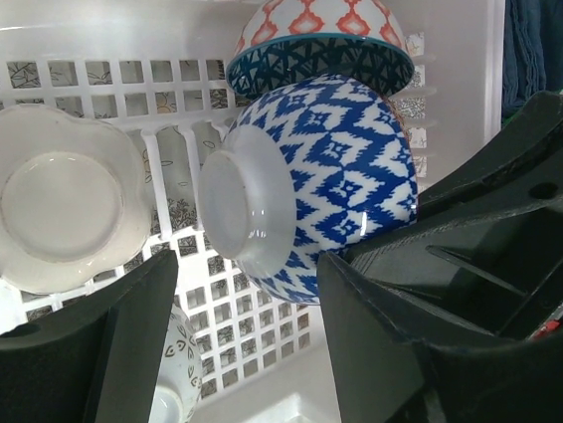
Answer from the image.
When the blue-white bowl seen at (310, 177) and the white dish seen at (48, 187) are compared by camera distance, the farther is the white dish.
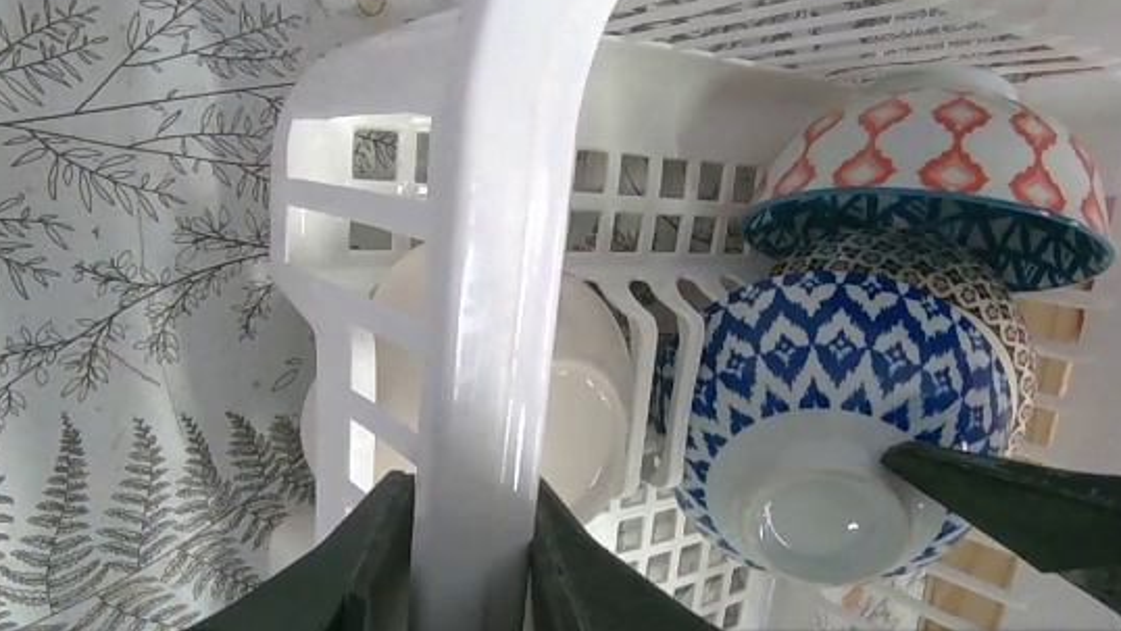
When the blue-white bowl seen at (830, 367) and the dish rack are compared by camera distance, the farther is the blue-white bowl.
